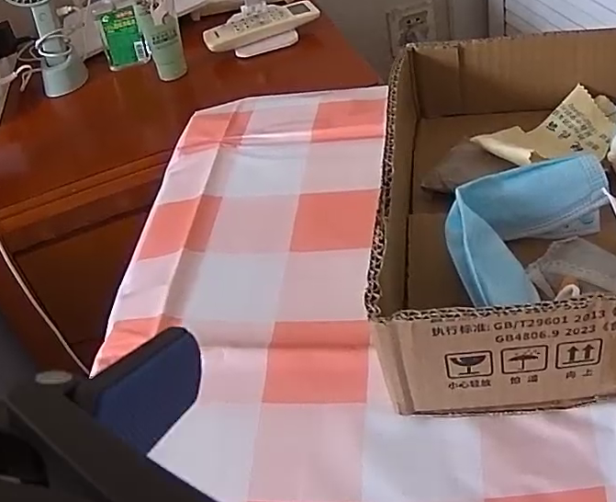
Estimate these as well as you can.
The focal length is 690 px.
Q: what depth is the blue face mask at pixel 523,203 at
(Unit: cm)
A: Approximately 34.5 cm.
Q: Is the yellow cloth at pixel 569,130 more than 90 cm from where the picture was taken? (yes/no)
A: No.
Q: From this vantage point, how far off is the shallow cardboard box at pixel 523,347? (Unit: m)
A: Approximately 0.278 m.
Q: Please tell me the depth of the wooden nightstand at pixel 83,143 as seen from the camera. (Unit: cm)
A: Approximately 68.7 cm.
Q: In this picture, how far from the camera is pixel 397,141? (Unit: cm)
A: Approximately 38.5 cm.
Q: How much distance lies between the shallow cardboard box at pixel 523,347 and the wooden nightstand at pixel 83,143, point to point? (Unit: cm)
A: Approximately 54.5 cm.
